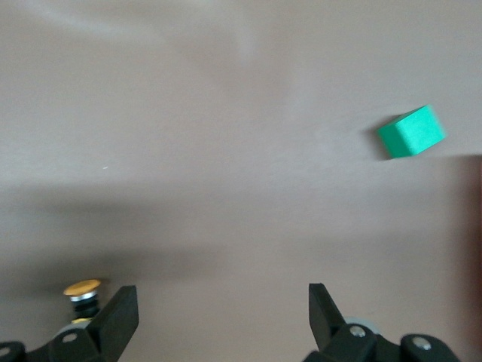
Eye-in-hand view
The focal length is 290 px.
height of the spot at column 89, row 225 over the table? It's 0 centimetres up.
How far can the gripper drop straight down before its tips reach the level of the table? I'd estimate 23 centimetres.
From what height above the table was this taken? The camera is at 40 centimetres.
